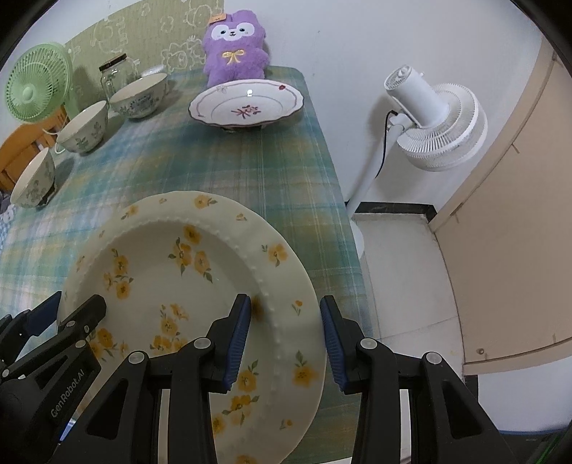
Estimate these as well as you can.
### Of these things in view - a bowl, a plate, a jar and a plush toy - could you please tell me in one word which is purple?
Toy

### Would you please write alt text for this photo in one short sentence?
A large flower-patterned dish sits on a table in front of a black gripper, with small bowls behind it.

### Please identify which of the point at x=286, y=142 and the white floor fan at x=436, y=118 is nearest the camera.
The point at x=286, y=142

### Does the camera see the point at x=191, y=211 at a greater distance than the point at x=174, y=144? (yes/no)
No

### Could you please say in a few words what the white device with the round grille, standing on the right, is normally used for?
Blowing air to cool a room

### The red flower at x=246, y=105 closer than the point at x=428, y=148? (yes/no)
Yes

